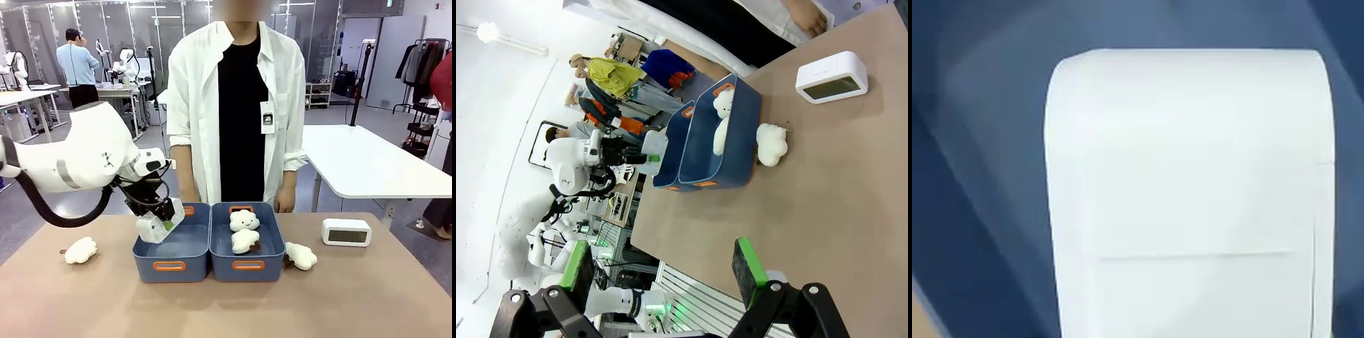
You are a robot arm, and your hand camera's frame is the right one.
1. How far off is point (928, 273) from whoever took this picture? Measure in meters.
roughly 0.186 meters
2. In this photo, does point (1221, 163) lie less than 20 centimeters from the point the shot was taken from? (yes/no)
yes
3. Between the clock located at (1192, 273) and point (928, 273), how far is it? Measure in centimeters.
roughly 12.3 centimeters
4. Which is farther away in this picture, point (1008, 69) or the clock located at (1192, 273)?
point (1008, 69)
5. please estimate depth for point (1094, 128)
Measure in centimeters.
roughly 9.2 centimeters
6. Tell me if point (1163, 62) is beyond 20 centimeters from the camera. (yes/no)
no
